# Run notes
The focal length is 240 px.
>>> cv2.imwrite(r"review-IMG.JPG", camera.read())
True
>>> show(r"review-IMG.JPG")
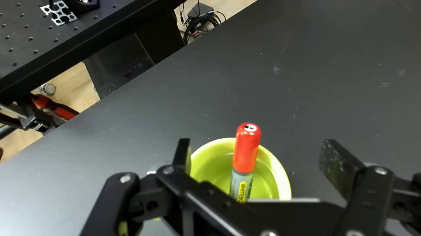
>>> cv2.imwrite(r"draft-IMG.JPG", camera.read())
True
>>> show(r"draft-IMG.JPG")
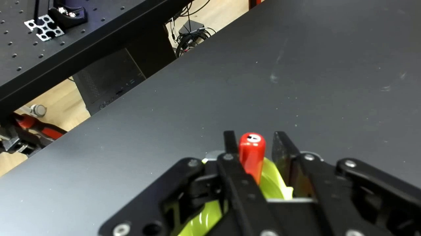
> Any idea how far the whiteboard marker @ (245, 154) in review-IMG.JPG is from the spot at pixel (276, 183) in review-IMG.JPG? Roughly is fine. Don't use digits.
four centimetres
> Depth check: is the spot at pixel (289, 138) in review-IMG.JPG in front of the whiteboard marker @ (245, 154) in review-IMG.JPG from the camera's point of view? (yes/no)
no
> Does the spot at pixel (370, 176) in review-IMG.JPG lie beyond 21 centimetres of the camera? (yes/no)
no
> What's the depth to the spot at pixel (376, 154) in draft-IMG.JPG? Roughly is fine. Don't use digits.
twenty-five centimetres
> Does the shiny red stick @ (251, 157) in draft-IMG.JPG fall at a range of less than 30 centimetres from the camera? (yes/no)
yes
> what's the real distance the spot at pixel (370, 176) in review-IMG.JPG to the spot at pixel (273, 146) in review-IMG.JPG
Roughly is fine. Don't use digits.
eighteen centimetres
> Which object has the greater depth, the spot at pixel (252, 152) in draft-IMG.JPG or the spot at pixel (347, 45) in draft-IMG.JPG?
the spot at pixel (347, 45) in draft-IMG.JPG
